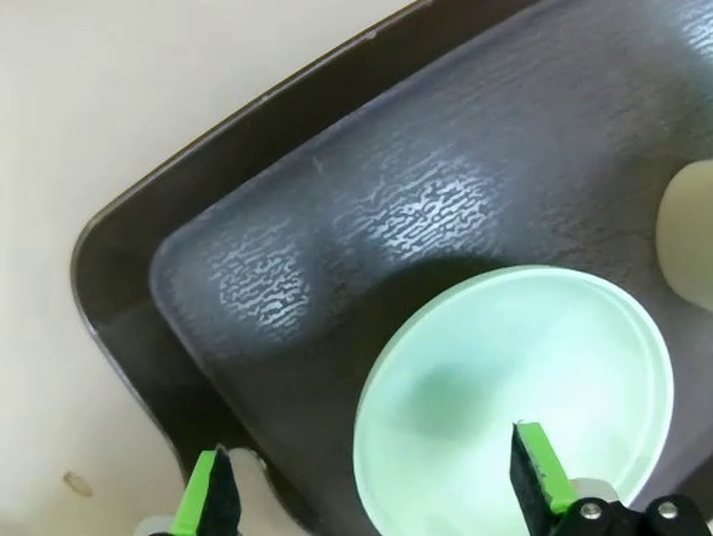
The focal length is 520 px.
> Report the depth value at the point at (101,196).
174 millimetres
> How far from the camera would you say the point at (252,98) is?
179 millimetres
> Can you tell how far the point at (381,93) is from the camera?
188 millimetres
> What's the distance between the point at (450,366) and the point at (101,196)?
143 millimetres
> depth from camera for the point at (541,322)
182 millimetres
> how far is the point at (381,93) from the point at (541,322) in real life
105 millimetres
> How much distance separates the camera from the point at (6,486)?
180 millimetres
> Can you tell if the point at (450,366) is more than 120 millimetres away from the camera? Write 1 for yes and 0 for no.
1
